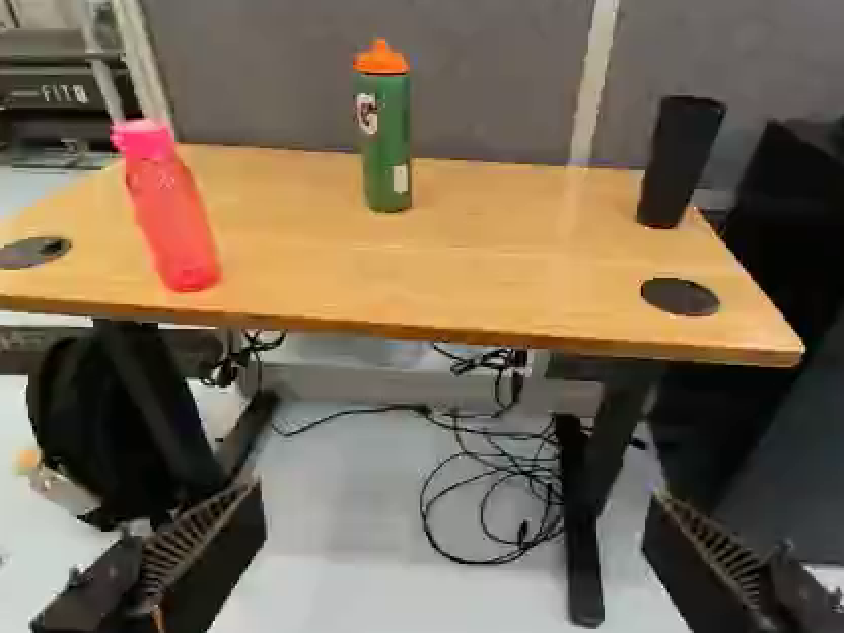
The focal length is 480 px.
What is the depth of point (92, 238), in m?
0.67
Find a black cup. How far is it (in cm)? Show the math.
Pixel: (680, 165)
Edges: (650, 156), (703, 168)
Span in pixels = sqrt((703 - 650)^2 + (168 - 156)^2) = 54 px
Actual span ≈ 7.7 cm
Distance from the camera = focal length * actual span / span in pixels = 480 * 7.7 / 54 = 68.4 cm
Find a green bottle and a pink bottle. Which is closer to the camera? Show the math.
Green bottle: pixel (388, 136), depth ≈ 70.2 cm
Pink bottle: pixel (173, 218), depth ≈ 53.3 cm
Compare the depths: 53.3 < 70.2
Answer: pink bottle
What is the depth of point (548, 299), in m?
0.59
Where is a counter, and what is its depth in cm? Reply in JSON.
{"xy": [437, 268], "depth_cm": 64.0}
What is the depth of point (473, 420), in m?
1.37
